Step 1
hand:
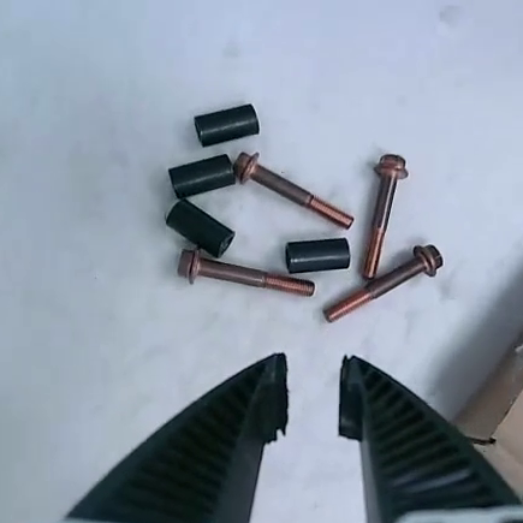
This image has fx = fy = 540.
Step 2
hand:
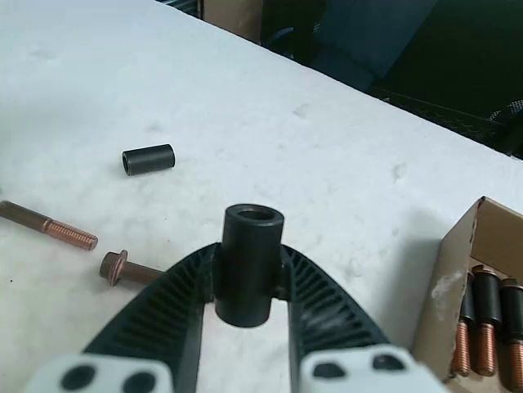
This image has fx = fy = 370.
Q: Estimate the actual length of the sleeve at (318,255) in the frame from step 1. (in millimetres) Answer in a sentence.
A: In the real world, the longest dimension of the sleeve at (318,255) in the frame from step 1 is about 36 millimeters.
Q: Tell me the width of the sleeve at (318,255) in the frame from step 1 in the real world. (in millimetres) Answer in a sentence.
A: The width of the sleeve at (318,255) in the frame from step 1 is 17 millimeters.
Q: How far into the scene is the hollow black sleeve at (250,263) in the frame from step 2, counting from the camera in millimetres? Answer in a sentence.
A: The distance from the camera to the hollow black sleeve at (250,263) in the frame from step 2 is 121 millimeters.
